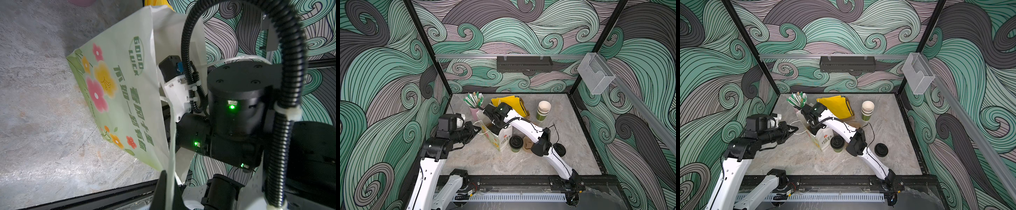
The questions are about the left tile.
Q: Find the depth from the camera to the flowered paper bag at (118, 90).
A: 15.9 centimeters
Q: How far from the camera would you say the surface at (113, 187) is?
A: 37.2 centimeters
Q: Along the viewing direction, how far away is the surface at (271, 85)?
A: 8.7 centimeters
